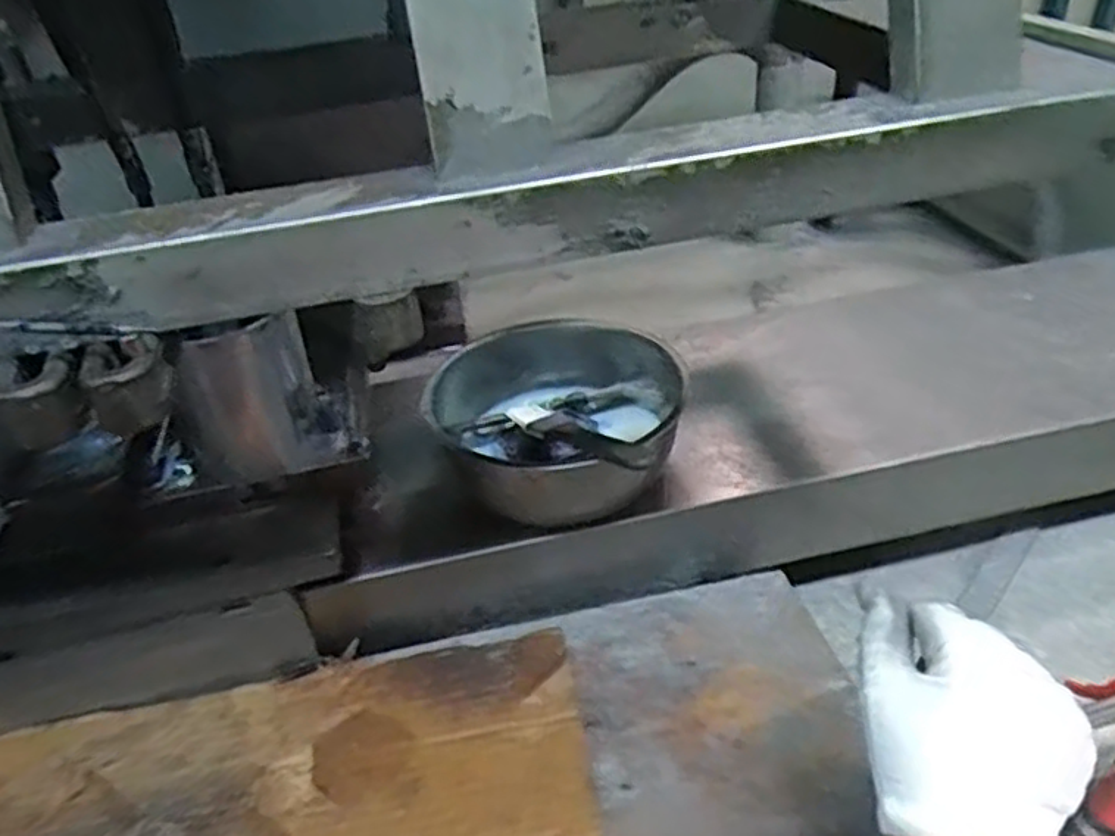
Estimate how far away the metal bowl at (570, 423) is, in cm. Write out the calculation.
Opposite edges: (422, 407), (683, 407)
Real size ≈ 19.6 cm
Apparent size = 683 − 422 = 261 px
Focal length ≈ 850 px
Depth = focal length × real size / apparent size = 850 × 19.6 / 261 = 63.8 cm
